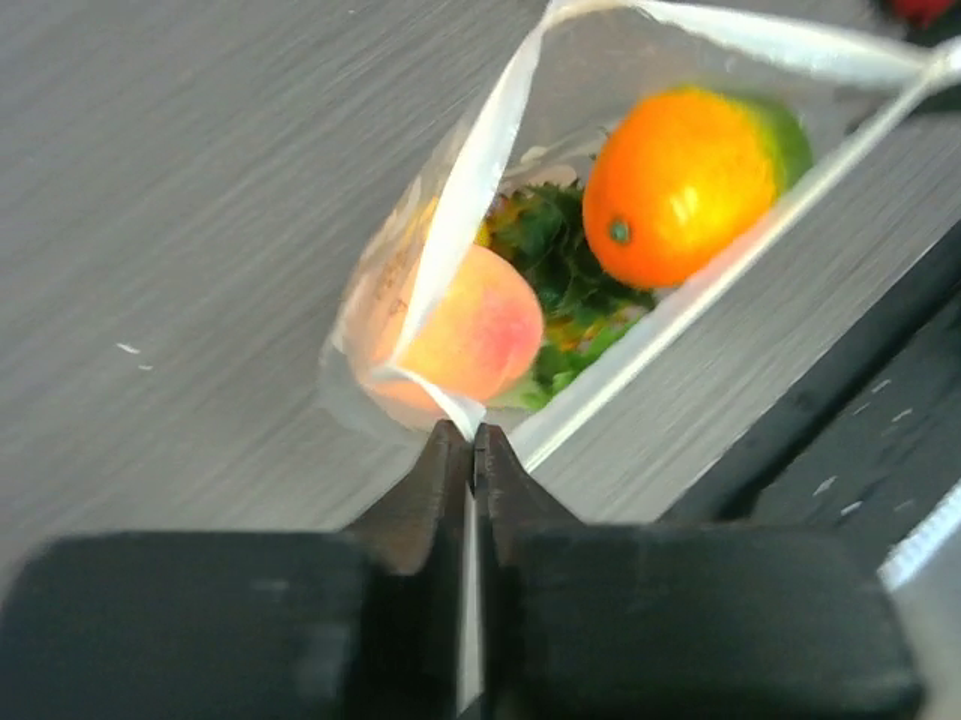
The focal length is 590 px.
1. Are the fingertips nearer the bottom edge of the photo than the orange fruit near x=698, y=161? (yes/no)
Yes.
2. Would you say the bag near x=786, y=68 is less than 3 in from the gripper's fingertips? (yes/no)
No.
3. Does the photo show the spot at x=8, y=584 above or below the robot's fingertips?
Below.
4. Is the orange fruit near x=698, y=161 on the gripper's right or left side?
Right.
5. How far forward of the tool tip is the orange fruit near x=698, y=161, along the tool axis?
7.9 cm.
